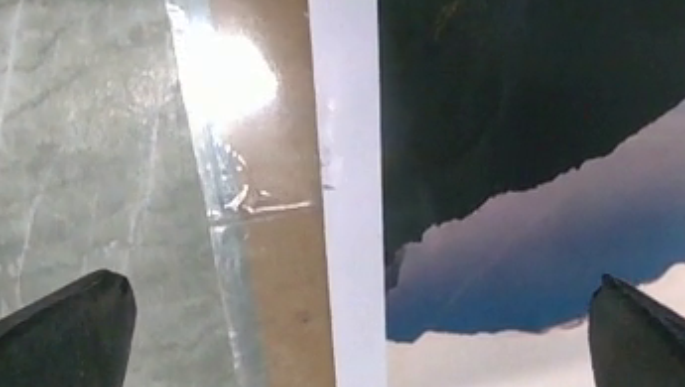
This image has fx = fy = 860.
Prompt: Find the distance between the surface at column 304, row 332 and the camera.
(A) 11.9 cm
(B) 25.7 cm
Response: B

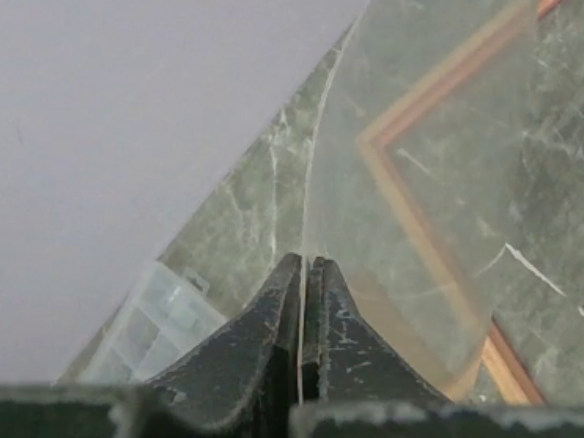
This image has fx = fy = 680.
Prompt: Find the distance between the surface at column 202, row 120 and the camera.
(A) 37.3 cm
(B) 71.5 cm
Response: B

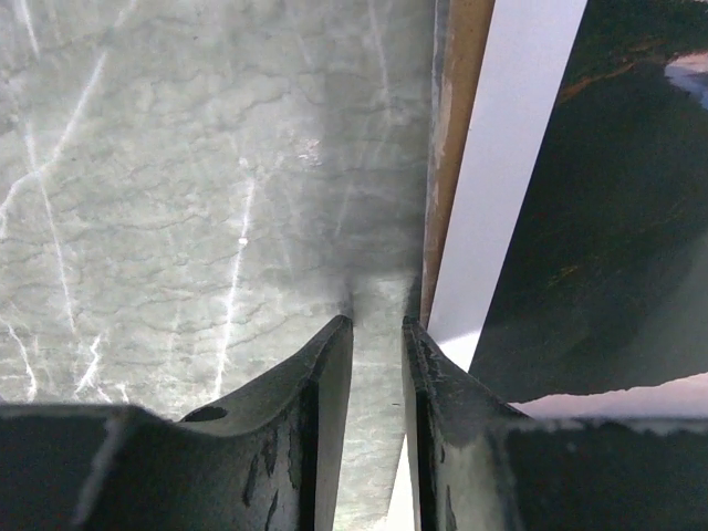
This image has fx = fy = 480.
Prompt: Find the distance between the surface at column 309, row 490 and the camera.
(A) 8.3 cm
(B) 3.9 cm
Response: A

